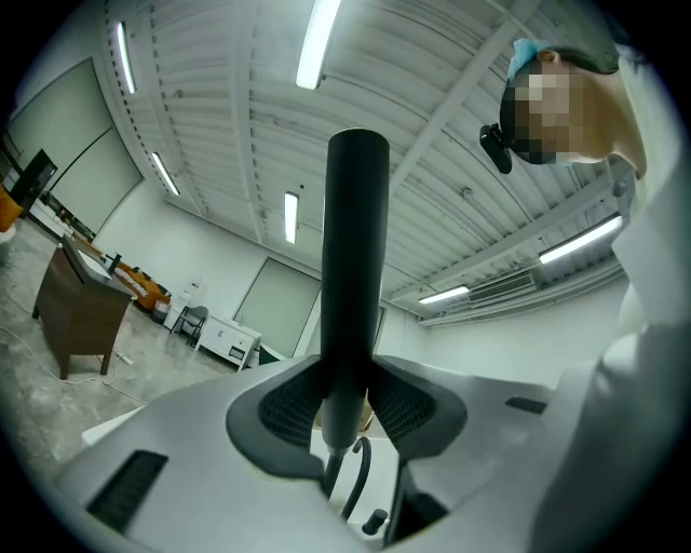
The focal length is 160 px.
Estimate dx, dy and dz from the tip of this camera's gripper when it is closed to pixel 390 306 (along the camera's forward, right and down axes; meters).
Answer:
(4.469, 1.277, 0.805)

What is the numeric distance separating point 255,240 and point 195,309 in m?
2.116

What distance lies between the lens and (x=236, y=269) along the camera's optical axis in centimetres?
353.8

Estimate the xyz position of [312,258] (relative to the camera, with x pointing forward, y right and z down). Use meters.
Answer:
(4.039, -0.830, -0.448)

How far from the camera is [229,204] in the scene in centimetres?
299.6

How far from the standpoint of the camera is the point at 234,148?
68.41 inches

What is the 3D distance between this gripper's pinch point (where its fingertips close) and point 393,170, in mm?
1965

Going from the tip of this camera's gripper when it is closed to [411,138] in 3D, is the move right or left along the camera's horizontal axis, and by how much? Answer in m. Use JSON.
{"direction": "right", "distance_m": 0.620}

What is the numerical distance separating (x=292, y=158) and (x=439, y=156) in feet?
5.662

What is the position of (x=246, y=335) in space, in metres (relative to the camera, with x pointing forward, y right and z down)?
(2.701, -1.854, 1.106)

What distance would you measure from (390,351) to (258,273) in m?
3.939

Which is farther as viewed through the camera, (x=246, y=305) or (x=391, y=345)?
(x=391, y=345)

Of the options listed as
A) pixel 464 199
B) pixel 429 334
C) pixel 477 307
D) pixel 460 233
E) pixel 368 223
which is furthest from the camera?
pixel 429 334

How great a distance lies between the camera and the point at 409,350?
13.967 feet

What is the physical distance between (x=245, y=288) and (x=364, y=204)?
414.7 centimetres

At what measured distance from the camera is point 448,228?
77.54 inches

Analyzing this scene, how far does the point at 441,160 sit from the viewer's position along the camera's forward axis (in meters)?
1.294

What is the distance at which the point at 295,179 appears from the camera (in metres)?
2.087

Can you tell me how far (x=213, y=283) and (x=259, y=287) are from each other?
112.8 centimetres

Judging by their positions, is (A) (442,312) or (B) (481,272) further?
(A) (442,312)

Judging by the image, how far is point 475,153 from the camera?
3.551 ft

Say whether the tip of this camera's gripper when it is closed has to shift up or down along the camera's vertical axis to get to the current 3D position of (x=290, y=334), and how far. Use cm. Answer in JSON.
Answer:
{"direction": "down", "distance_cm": 127.9}

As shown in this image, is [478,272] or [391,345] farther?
[391,345]

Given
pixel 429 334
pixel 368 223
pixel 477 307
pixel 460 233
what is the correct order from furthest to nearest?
pixel 429 334
pixel 477 307
pixel 460 233
pixel 368 223

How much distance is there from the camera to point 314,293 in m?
4.065

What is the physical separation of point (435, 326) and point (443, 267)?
2540 millimetres

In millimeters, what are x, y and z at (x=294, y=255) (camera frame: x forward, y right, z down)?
(3935, -1276, -523)
